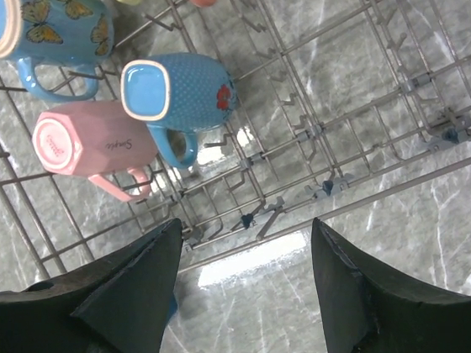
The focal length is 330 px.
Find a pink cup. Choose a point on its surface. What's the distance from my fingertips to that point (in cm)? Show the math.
Where the fingertips would meet: pixel (244, 227), depth ≈ 14.9 cm
Pink cup: pixel (90, 139), depth ≈ 30.6 cm
Forward = object depth - fingertip depth = 30.6 - 14.9 = 15.7 cm
Right of the fingertips ≈ -15.0 cm
Down from the fingertips ≈ -6.2 cm
Straight-line distance = √(forward² + right² + down²) = √(15.7² + (-15.0)² + (-6.2)²) = 22.6 cm
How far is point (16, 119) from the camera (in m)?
0.499
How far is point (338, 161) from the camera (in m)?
0.394
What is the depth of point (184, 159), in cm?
36.5
